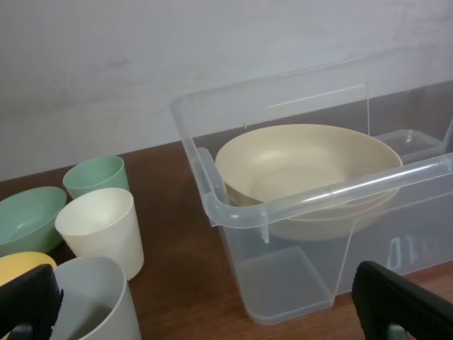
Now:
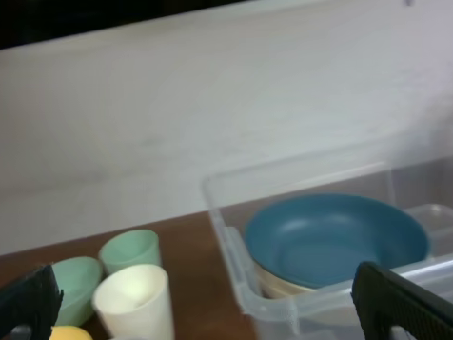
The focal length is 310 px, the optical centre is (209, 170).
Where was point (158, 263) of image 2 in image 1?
[125, 187]
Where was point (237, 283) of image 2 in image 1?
[204, 194]
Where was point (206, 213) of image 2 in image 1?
[179, 143]
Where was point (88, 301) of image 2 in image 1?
[53, 228]
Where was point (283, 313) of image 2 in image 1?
[253, 221]
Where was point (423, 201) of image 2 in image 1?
[398, 127]
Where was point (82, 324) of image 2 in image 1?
[48, 251]
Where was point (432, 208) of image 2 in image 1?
[405, 134]
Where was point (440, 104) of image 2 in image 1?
[424, 30]
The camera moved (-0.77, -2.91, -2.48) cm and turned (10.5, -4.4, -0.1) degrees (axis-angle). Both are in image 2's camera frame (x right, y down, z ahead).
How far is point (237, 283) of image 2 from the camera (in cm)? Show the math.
In image 1: (204, 194)
Lens distortion: small
Corrected for the turn = (204, 194) rotated by (-10.5, 4.4, 0.1) degrees = (228, 253)
Shift in y = 253 - 283 = -30 px
Pixels from centre = 253 - 170 = 83 px
Depth = (focal length * move down - pixels from centre * move ahead) / shift = (310 * (-2.91) - 83 * (-2.48)) / (-30) = (-902.1 - (-205.84)) / (-30) = -696.26 / (-30) = 23.2 cm
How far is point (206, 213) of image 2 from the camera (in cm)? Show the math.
In image 1: (179, 143)
Lens distortion: small
Corrected for the turn = (179, 143) rotated by (-10.5, 4.4, 0.1) degrees = (203, 200)
Shift in y = 200 - 213 = -13 px
Pixels from centre = 200 - 170 = 30 px
Depth = (focal length * move down - pixels from centre * move ahead) / shift = (310 * (-2.91) - 30 * (-2.48)) / (-13) = (-902.1 - (-74.4)) / (-13) = -827.7 / (-13) = 63.7 cm
